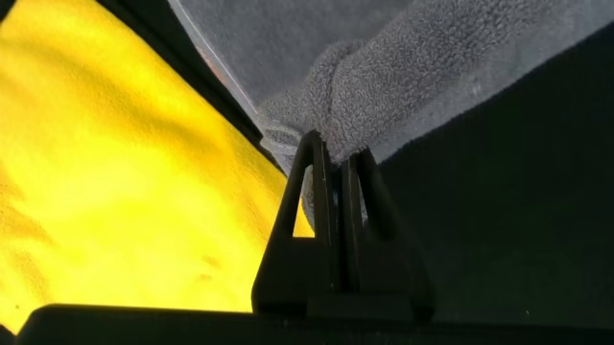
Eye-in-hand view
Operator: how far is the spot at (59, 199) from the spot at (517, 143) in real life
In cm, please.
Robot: 32.2
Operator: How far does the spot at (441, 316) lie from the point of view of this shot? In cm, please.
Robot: 22.4
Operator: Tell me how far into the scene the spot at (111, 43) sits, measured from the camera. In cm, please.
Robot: 20.3
